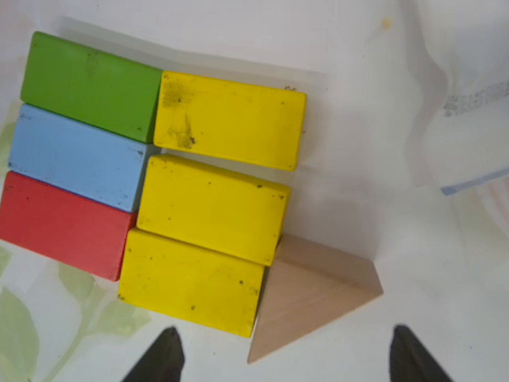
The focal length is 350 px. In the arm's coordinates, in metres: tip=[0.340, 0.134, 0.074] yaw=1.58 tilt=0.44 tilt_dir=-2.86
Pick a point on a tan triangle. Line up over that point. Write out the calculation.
Tan triangle: at (314, 291)
Going straight down, the gripper lands at: (299, 280)
Gap right in the picture ≈ 0.005 m
Gap up in the picture ≈ -0.003 m
Picture right, in the arm's axes = (cos(yaw), sin(yaw)) = (cos(1.58), sin(1.58)) = (-0.009, 1.000)
Picture up, in the arm's axes = (-sin(yaw), cos(yaw)) = (-1.000, -0.009)
Move = gap right × picture right + gap up × picture up = 0.005 × (-0.009, 1.000) + (-0.003) × (-1.000, -0.009) = (0.003, 0.005) m
Goal = tip + move = (0.340, 0.134) + (0.003, 0.005) = (0.343, 0.139) m
Distance to move = √(0.003² + 0.005²) = 0.006 m
Lined up to begin with (within 0.02 m)? 0.006 < 0.02, so yes
